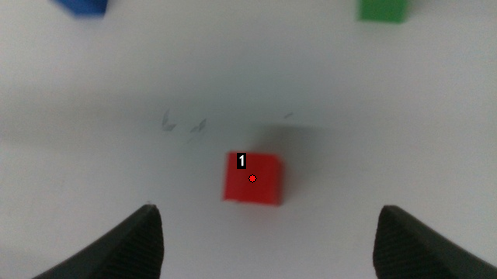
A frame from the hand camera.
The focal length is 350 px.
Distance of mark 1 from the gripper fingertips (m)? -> about 0.215 m
